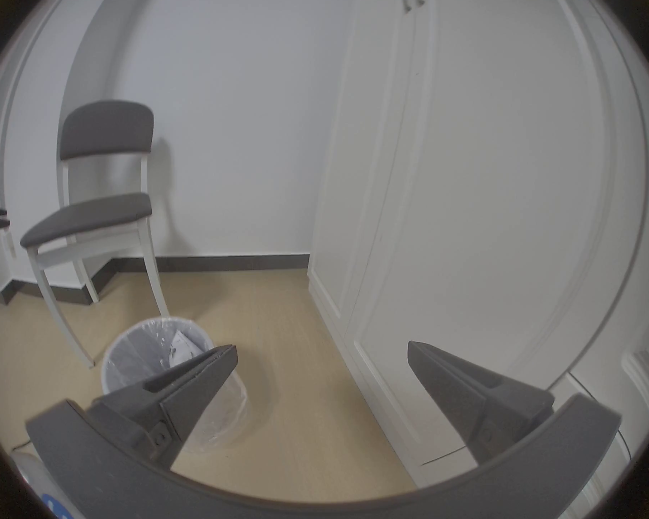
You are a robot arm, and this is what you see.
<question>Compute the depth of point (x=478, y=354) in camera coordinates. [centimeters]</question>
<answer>The depth is 19.6 cm.</answer>
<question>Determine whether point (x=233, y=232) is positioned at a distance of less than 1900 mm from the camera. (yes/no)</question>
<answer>Yes</answer>
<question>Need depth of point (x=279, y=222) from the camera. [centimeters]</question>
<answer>The depth is 92.0 cm.</answer>
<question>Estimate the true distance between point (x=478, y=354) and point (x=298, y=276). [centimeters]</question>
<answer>90.2 cm or so.</answer>
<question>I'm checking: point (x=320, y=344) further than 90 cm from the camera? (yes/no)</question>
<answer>No</answer>
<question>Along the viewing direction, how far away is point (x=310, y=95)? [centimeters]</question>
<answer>Roughly 67.3 cm.</answer>
